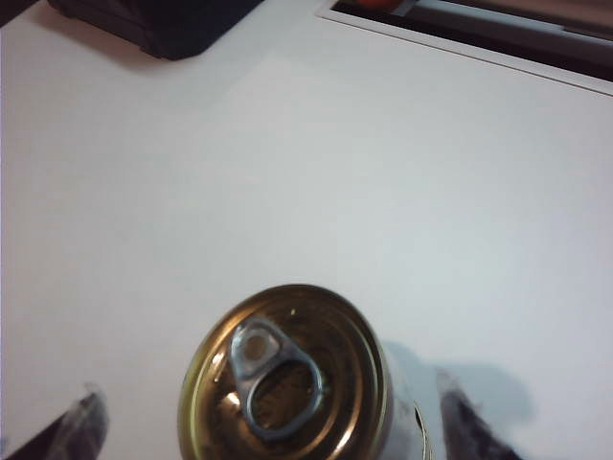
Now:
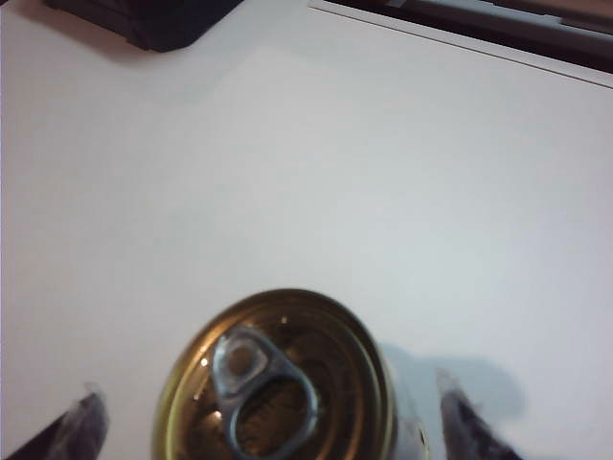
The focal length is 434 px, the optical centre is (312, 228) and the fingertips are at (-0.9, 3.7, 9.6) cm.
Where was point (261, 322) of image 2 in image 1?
[272, 314]
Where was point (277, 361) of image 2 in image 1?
[287, 347]
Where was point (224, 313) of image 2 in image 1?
[239, 307]
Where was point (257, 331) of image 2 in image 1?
[269, 321]
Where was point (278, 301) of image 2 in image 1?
[287, 295]
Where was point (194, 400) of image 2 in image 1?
[215, 382]
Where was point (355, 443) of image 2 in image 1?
[356, 417]
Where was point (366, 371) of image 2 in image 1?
[365, 355]
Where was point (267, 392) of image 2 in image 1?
[279, 374]
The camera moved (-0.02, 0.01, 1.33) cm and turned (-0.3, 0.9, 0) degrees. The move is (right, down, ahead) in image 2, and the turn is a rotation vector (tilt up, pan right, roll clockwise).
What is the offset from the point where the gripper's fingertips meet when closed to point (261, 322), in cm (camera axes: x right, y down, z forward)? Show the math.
In image 1: (272, 314)
Lens distortion: small
With the camera's turn undone = (272, 314) rotated by (0.3, -0.9, 0) degrees = (265, 312)
Disparity in y = 312 - 322 = -10 px
Pixels from centre = 312 - 228 = 84 px
Depth = (focal length × move down - pixels from centre × move ahead) / disparity = (434 × 0.01 - 84 × 1.33) / (-10) = (4.34 - 111.72) / (-10) = -107.38 / (-10) = 10.7 cm
Right of the camera = (x - centre x) × depth / focal length = (261 - 312) × 10.7 / 434 = -1.3 cm
Down from the camera = (y - centre y) × depth / focal length = (322 - 228) × 10.7 / 434 = 2.3 cm
Offset = (right, down, depth) - fingertips = (-1.3, 2.3, 10.7) - (-0.9, 3.7, 9.6) = (-0.4, -1.4, 1.1) cm
If I closed now, would that point be between the fingertips? no
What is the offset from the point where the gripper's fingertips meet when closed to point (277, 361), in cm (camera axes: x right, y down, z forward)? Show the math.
In image 1: (287, 347)
Lens distortion: small
With the camera's turn undone = (287, 347) rotated by (0.3, -0.9, 0) degrees = (280, 345)
Disparity in y = 345 - 361 = -16 px
Pixels from centre = 345 - 228 = 117 px
Depth = (focal length × move down - pixels from centre × move ahead) / disparity = (434 × 0.01 - 117 × 1.33) / (-16) = (4.34 - 155.61) / (-16) = -151.27 / (-16) = 9.5 cm
Right of the camera = (x - centre x) × depth / focal length = (277 - 312) × 9.5 / 434 = -0.8 cm
Down from the camera = (y - centre y) × depth / focal length = (361 - 228) × 9.5 / 434 = 2.9 cm
Offset = (right, down, depth) - fingertips = (-0.8, 2.9, 9.5) - (-0.9, 3.7, 9.6) = (0.1, -0.8, -0.1) cm
If I closed now, would that point be between the fingertips? yes
